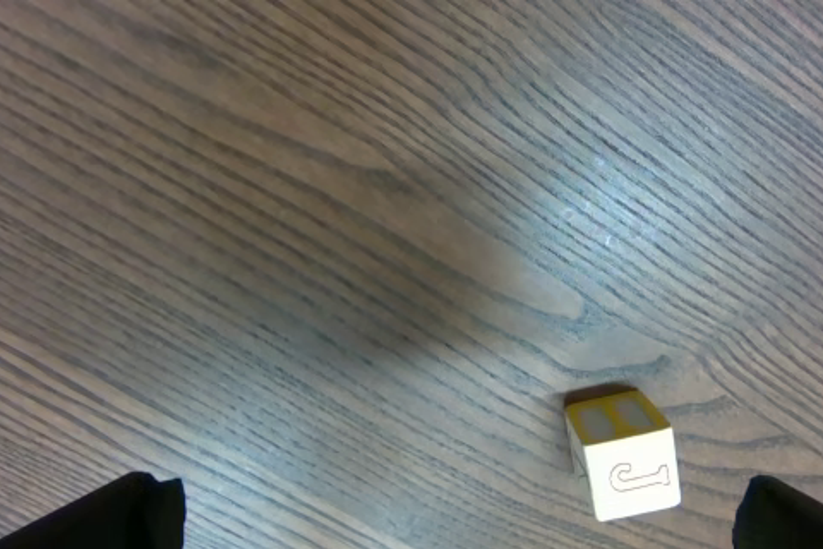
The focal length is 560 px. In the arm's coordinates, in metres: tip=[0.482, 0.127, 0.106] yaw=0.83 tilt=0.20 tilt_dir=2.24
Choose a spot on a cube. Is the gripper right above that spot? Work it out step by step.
Cube: pixel (618, 428)
Where the gripper would land: (428, 325)
Gap right in the picture: about 0.063 m
Gap up in the picture: about -0.029 m
Picture right, in the arm's axes = (cos(yaw), sin(yaw)) = (cos(0.83), sin(0.83)) = (0.675, 0.738)
Picture up, in the arm's axes = (-sin(yaw), cos(yaw)) = (-0.738, 0.675)
Move = gap right * picture right + gap up * picture up = 0.063 * (0.675, 0.738) + (-0.029) * (-0.738, 0.675) = (0.064, 0.027) m
New position = tip + move = (0.482, 0.127) + (0.064, 0.027) = (0.546, 0.154) m
Length of the move = sqrt(0.064^2 + 0.027^2) = 0.069 m
Lined up (within 0.02 m)? 0.069 >= 0.02, so no
